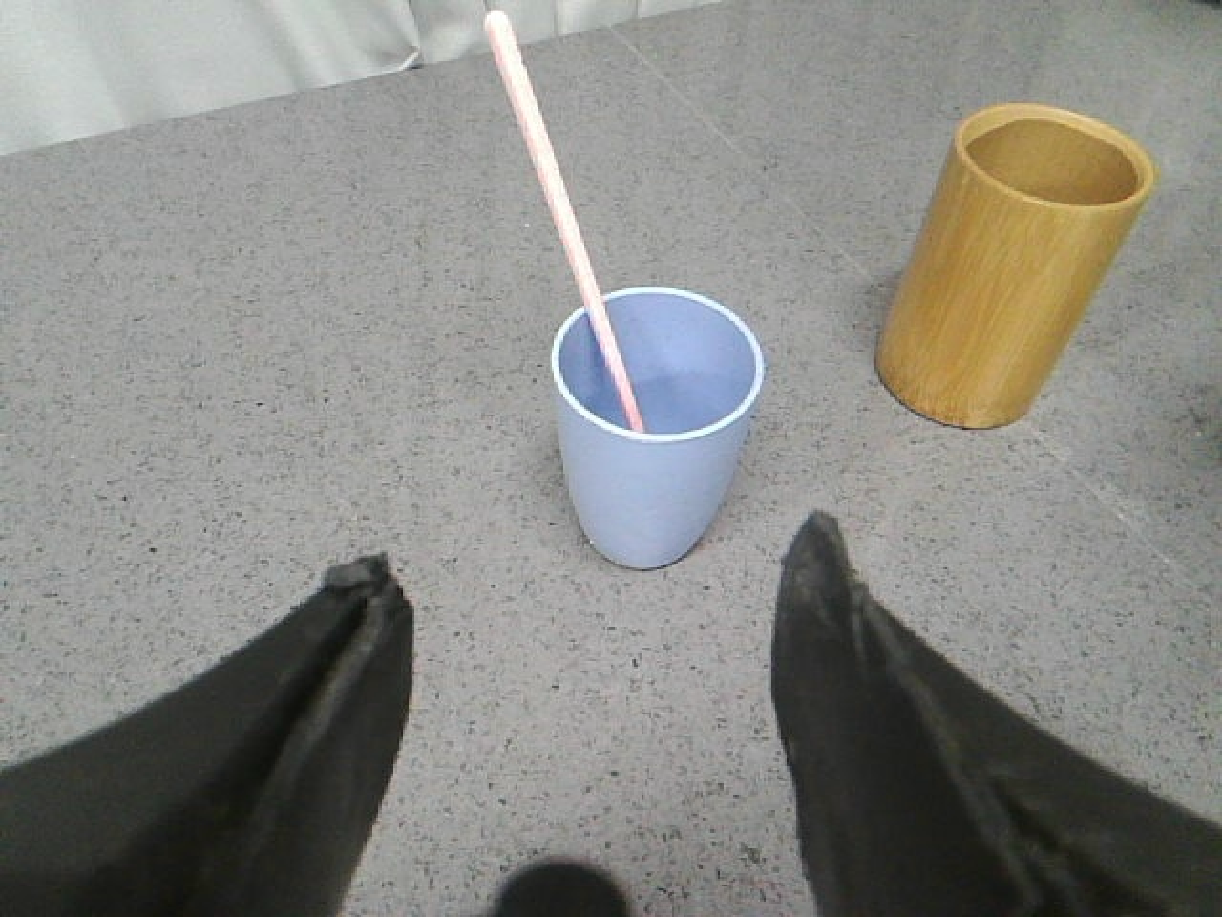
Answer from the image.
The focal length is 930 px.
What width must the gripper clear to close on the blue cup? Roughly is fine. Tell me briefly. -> Around 0.07 m, I'd say.
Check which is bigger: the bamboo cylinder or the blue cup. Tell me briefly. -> The bamboo cylinder, at its longest.
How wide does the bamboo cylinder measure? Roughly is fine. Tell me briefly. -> Just about 0.08 m.
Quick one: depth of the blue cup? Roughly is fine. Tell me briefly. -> Looks like 0.34 m.
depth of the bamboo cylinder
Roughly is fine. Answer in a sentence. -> The camera is 0.44 m from the bamboo cylinder.
